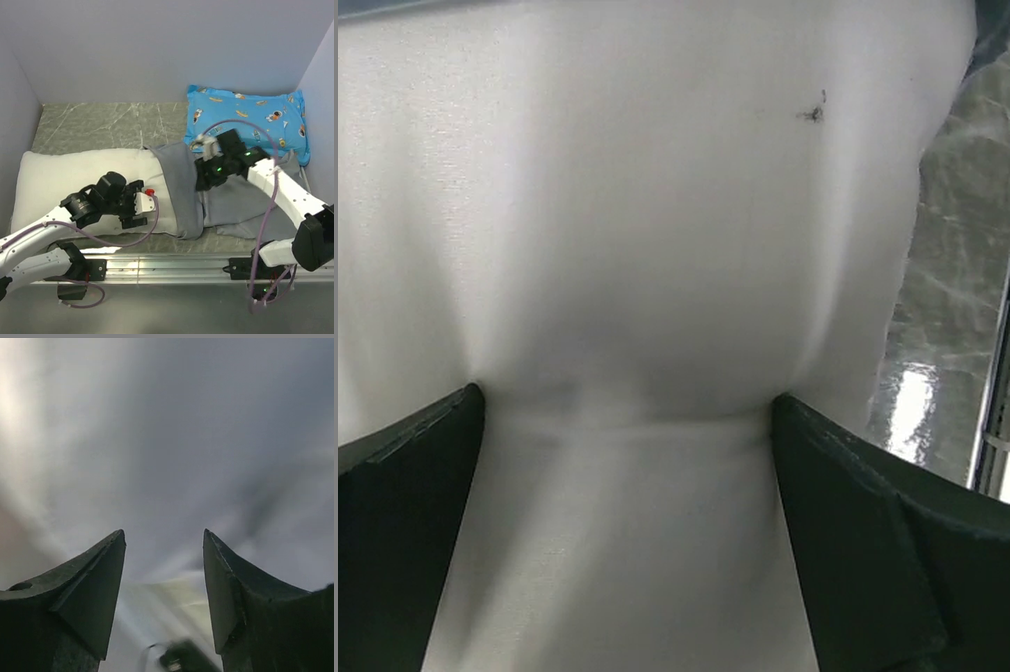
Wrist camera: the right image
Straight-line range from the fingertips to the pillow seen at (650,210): 5.2 cm.
